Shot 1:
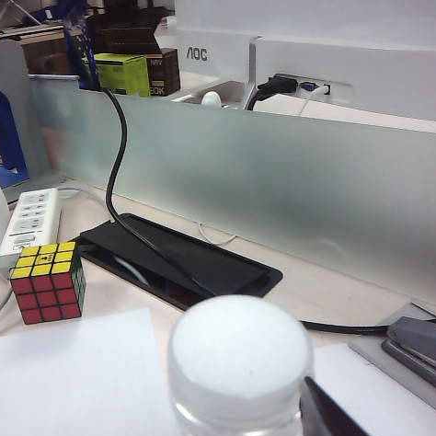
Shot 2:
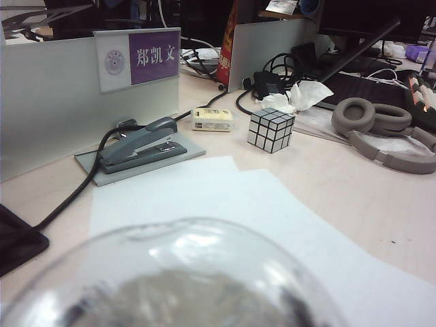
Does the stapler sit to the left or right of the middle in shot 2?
left
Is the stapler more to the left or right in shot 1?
right
